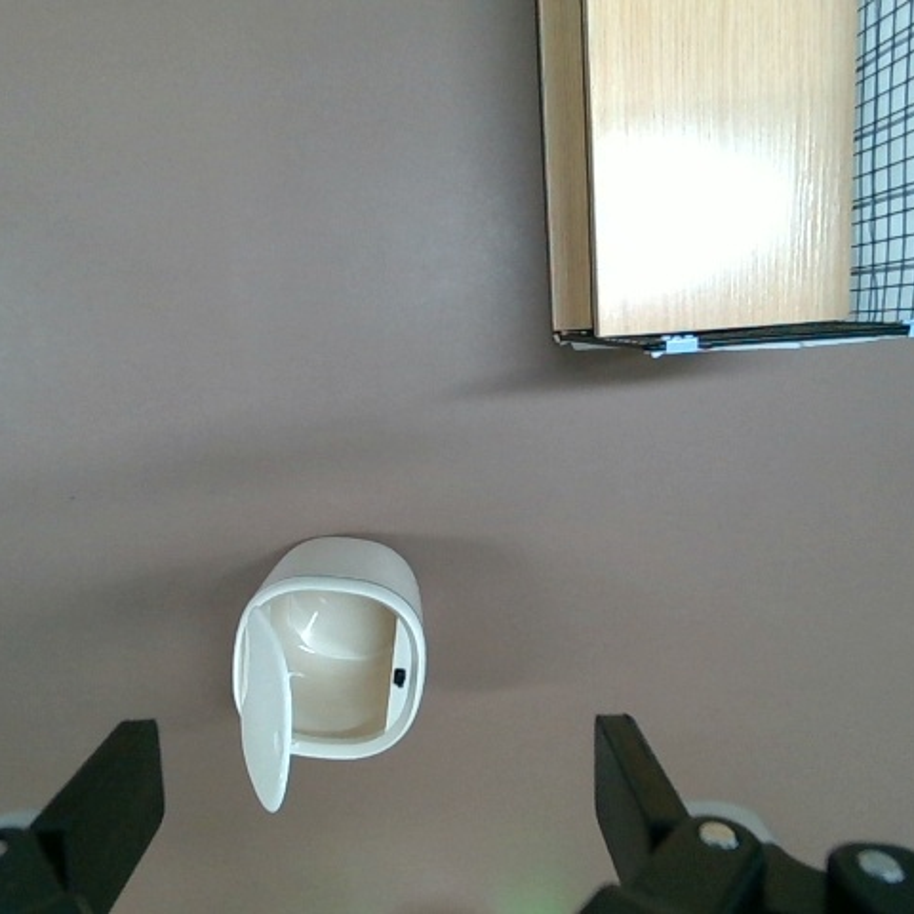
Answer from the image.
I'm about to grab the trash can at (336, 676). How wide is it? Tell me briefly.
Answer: Looks like 13.5 cm.
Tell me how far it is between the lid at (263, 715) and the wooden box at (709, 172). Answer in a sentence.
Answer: The distance is about 45.3 cm.
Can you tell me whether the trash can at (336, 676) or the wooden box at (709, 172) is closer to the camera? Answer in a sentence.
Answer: The wooden box is closer.
